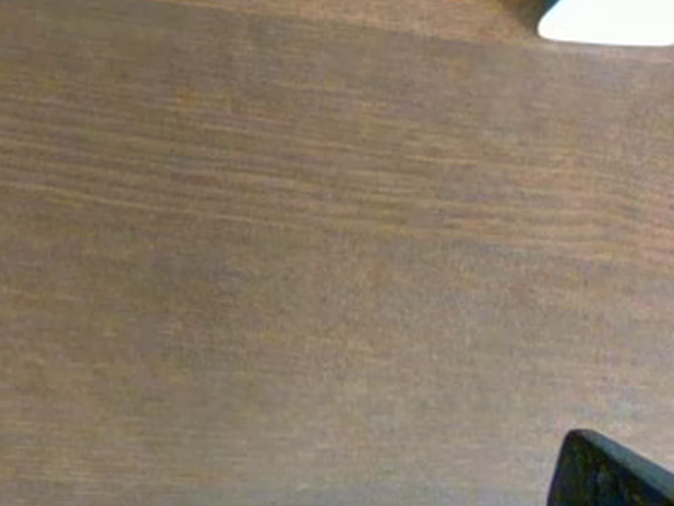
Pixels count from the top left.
The surface at (17,370) appears at a camera distance of 34 cm.
The surface at (516,1) appears at a camera distance of 43 cm.
The surface at (327,394) appears at a camera distance of 38 cm.
The surface at (147,53) appears at a camera distance of 37 cm.
